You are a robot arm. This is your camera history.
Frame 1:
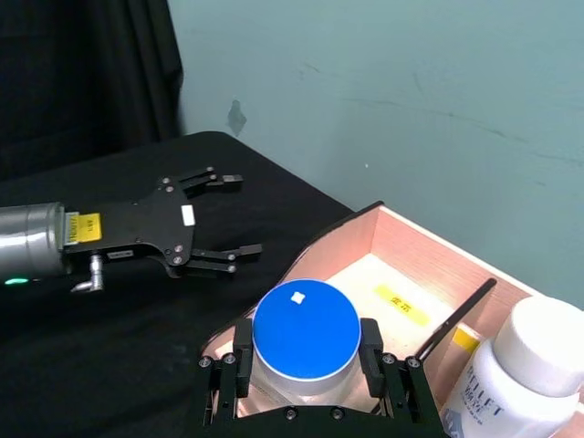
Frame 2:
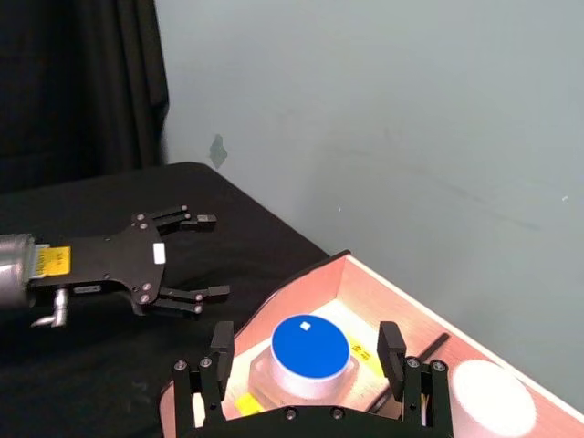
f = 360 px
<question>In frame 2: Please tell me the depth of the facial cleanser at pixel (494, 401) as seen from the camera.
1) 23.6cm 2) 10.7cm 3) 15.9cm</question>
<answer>3</answer>
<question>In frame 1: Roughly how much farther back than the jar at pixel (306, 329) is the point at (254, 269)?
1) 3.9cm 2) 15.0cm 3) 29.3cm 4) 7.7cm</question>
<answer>3</answer>
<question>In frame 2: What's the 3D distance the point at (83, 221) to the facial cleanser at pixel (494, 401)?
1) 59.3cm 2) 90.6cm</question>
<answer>1</answer>
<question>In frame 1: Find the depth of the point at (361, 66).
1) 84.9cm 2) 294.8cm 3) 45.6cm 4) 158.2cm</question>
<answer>3</answer>
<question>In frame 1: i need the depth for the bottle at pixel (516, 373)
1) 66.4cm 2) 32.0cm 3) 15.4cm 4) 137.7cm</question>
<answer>3</answer>
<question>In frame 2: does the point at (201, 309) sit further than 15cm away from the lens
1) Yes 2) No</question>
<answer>1</answer>
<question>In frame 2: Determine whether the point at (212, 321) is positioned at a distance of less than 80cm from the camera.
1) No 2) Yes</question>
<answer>2</answer>
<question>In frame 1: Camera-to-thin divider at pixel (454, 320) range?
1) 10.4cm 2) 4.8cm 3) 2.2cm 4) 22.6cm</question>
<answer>4</answer>
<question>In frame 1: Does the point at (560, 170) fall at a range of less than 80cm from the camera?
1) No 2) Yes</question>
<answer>2</answer>
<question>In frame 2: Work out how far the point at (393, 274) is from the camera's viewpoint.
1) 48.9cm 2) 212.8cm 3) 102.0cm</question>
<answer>1</answer>
